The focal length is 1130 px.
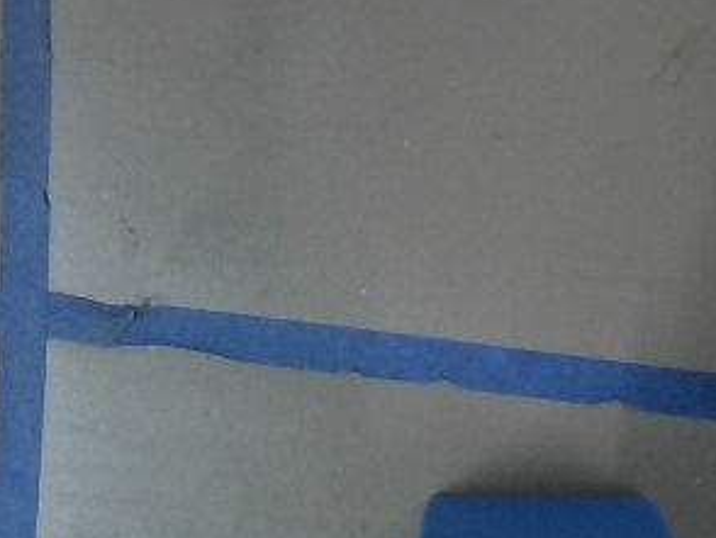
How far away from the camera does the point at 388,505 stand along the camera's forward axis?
0.235 m

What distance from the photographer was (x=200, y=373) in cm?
23.5

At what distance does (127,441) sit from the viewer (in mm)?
239

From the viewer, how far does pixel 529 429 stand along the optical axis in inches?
9.02

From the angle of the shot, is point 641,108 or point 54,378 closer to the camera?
point 641,108

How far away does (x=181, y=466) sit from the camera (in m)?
0.239

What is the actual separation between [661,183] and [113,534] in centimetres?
13.5

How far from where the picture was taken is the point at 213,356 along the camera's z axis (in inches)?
9.23

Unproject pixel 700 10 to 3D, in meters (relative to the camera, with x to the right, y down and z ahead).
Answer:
(0.065, -0.049, 0.214)

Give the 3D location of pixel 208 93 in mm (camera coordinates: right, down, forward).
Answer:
(-29, -34, 227)

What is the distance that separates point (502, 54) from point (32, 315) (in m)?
0.108

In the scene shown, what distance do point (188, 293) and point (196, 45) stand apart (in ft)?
0.159

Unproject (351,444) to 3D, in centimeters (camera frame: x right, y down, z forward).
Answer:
(-0.1, 3.6, 23.4)

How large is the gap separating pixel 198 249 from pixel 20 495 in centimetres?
6.6

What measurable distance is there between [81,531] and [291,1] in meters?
0.118

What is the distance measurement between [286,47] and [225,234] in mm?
38

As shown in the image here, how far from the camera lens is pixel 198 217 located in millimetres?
231

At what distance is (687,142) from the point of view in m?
0.217

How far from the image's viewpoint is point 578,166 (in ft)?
0.724
